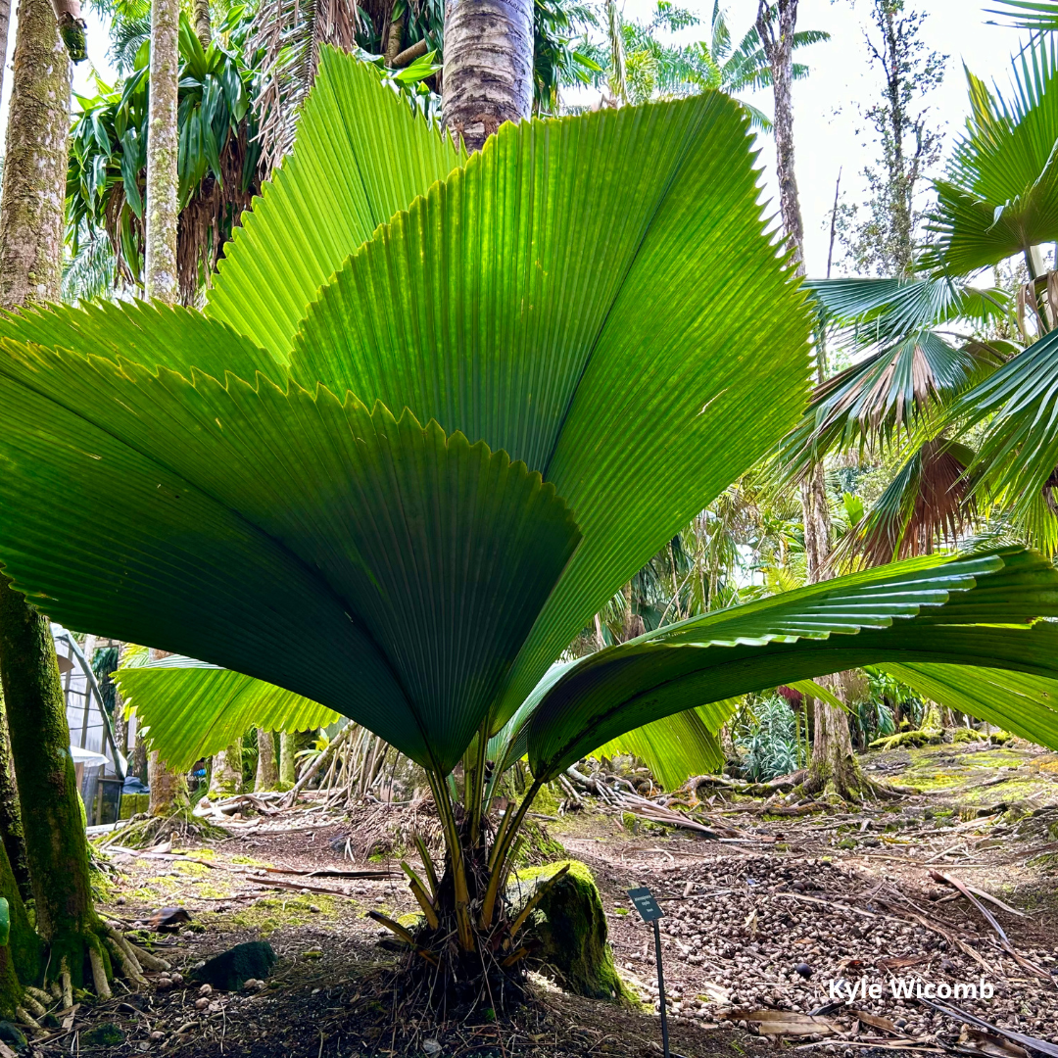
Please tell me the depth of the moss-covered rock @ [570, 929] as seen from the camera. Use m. 2.961
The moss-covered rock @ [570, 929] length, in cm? 41.6
